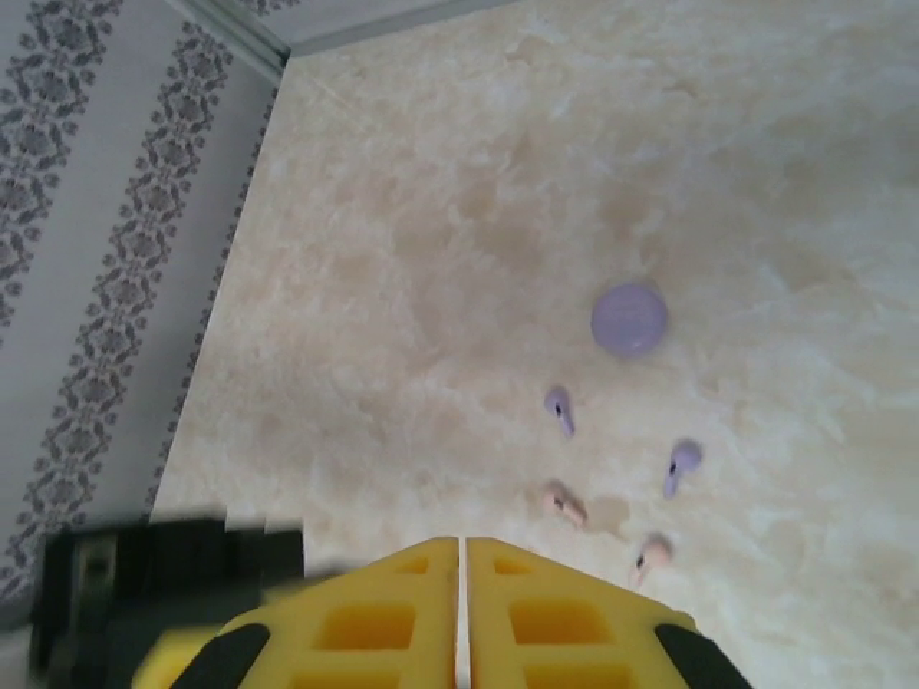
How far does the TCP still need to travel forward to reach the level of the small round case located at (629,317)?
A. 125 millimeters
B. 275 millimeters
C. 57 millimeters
B

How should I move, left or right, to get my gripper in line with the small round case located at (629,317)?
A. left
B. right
B

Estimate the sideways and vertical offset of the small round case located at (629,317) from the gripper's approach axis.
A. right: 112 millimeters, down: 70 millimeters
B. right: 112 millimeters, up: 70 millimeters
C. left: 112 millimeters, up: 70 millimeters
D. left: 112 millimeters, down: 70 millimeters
A

